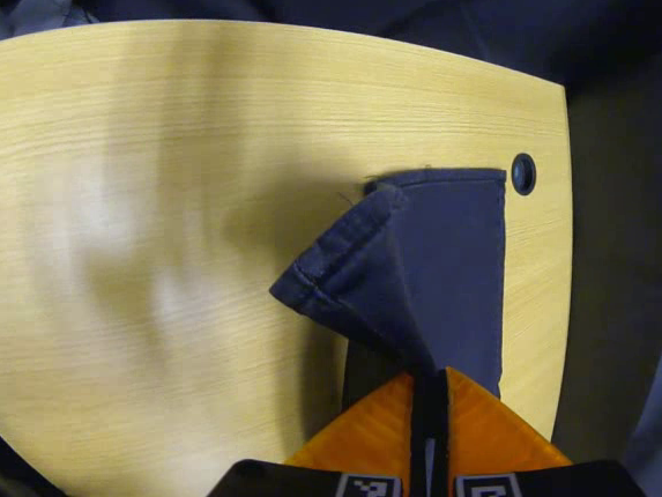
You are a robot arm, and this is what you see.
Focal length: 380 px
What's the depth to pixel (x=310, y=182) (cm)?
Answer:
approximately 28.3 centimetres
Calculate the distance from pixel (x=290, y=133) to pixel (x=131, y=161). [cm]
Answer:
approximately 12.2 centimetres
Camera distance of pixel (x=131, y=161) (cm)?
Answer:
approximately 21.7 centimetres
